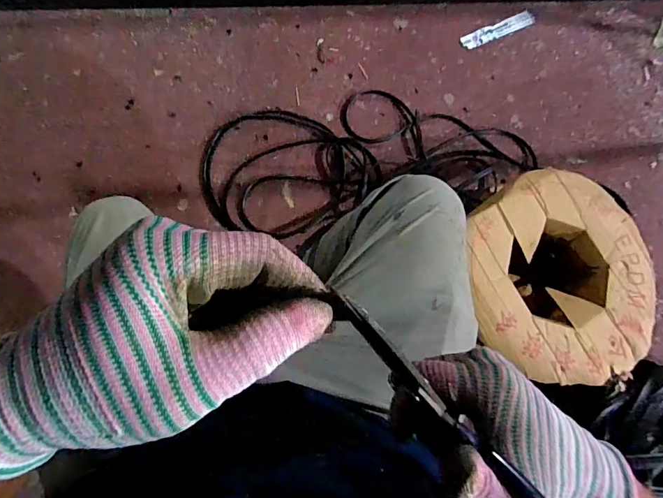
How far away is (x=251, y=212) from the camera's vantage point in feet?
3.342

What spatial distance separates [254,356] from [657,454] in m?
1.189

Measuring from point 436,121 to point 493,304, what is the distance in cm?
52.6

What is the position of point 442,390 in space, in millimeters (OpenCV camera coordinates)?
(65, 83, 252)

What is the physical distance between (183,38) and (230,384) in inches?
45.55

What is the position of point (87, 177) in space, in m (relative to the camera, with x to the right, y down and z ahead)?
(-0.605, -0.176, 0.971)

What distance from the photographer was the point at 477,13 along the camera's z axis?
45.80 inches

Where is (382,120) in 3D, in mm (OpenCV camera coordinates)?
(131, -340, 1088)

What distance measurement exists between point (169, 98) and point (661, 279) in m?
1.415

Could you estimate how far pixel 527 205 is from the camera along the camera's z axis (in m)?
0.966

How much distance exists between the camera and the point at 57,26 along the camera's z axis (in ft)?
3.321

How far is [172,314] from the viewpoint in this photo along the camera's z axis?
0.150 metres

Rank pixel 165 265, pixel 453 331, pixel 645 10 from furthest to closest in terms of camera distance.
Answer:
pixel 645 10
pixel 453 331
pixel 165 265

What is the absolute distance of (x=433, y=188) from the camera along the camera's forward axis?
593mm

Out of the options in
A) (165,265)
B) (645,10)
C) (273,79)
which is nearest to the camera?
(165,265)

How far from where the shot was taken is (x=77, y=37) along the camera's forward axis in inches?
40.25

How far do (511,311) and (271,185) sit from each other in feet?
2.030

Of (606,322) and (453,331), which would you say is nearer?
(453,331)

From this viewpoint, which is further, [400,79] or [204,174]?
[400,79]

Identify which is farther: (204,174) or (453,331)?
(204,174)

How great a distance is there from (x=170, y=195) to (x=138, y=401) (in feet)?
3.094

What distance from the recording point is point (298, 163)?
1.047 m

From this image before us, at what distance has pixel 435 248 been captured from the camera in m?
0.541
